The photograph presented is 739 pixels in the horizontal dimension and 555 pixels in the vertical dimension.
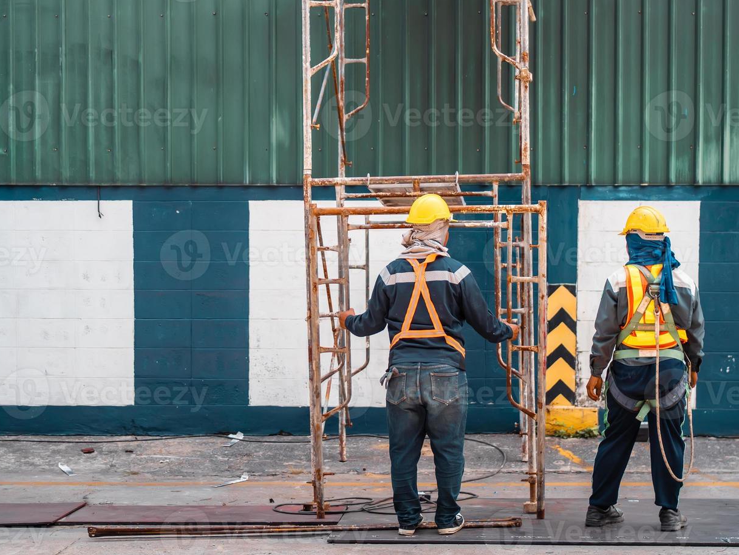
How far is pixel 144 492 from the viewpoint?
23.5 feet

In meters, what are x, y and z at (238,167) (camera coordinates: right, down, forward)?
(-1.36, -1.14, 9.06)

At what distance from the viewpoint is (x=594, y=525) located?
574 centimetres

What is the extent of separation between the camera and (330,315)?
6.22m

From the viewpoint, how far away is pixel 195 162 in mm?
9061

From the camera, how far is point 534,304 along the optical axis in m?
9.06

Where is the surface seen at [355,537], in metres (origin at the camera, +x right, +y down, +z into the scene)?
(-0.09, 1.66, 5.60)

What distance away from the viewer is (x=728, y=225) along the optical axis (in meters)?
8.81

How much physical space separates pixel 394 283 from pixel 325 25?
4395mm

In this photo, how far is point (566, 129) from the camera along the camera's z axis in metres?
8.86

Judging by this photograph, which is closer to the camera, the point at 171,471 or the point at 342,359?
the point at 342,359

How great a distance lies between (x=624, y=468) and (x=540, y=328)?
1.06 meters

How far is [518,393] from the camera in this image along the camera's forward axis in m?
8.93

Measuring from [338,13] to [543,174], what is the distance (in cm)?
298

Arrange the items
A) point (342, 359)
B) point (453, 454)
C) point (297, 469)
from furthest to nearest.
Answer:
point (297, 469) > point (342, 359) > point (453, 454)

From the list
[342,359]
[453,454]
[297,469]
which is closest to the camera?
[453,454]

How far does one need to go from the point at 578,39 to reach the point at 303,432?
4940mm

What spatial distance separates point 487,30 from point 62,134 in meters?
4.51

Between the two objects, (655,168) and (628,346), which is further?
(655,168)

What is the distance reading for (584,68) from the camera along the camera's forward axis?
29.0ft

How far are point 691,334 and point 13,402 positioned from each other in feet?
22.6

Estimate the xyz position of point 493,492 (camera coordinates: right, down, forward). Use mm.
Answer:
(999, 1729, 7022)

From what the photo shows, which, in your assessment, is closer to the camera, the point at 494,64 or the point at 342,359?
the point at 342,359
